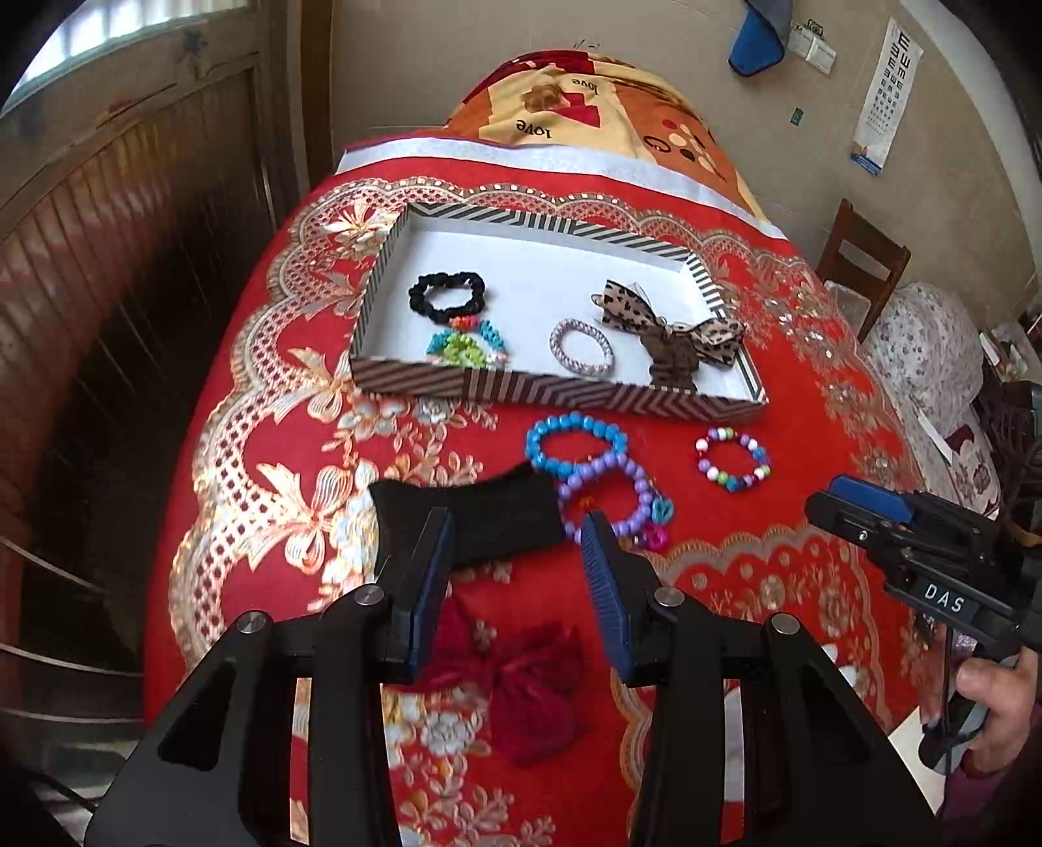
Question: Working leftmost-first in the camera view, which should be grasped before the other, the leopard-bow scrunchie located at (678, 339) or the red bow?
Answer: The red bow

Question: If a gradient fades the image to black at its top edge, which of the black scrunchie located at (424, 303) or the red bow would be dimmed more?
Answer: The black scrunchie

Question: If you rotated this photo by 180 degrees, would the black scrunchie located at (424, 303) be the lower of the two, compared with the red bow?
Answer: Yes

Question: If I put my fingers on the left side of the leopard-bow scrunchie located at (678, 339), from the camera's view, are they between the leopard-bow scrunchie located at (678, 339) and the red bow?
Answer: Yes

